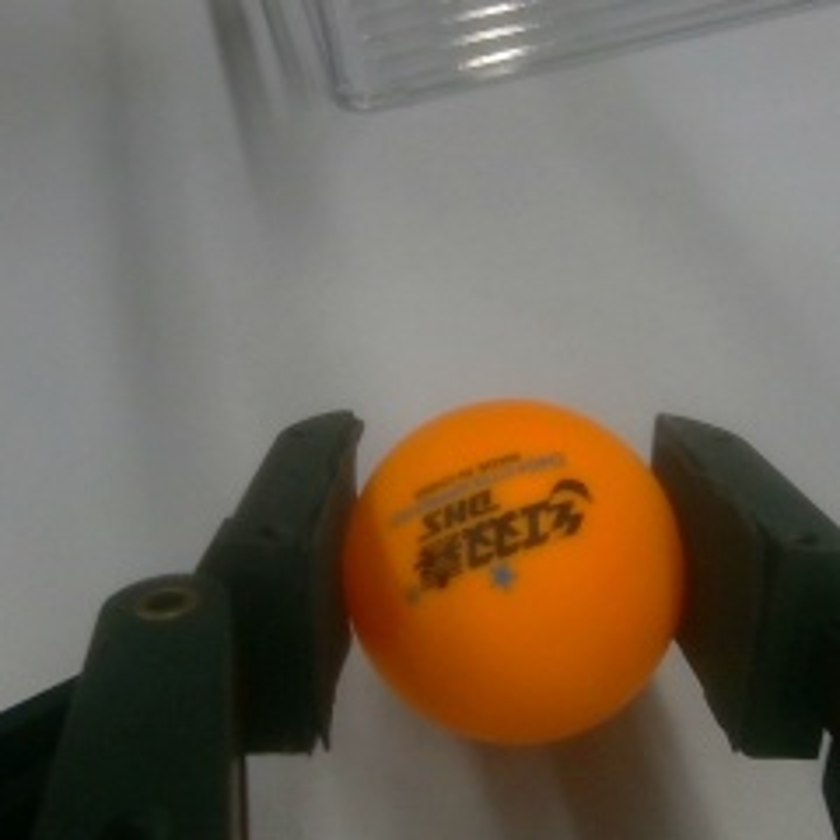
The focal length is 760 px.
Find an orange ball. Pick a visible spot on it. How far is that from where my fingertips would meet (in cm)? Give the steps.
Where the fingertips would meet: at (492, 478), depth ≈ 11.2 cm
Orange ball: at (512, 568), depth ≈ 6.2 cm
Ahead = object depth - fingertip depth = 6.2 - 11.2 = -5.0 cm
Right of the fingertips ≈ -0.2 cm
Down from the fingertips ≈ 0.4 cm
Distance = √(ahead² + right² + down²) = √((-5.0)² + (-0.2)² + 0.4²) = 5.0 cm
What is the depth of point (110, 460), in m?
0.143
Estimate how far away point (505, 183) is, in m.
0.174
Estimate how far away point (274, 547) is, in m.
0.068
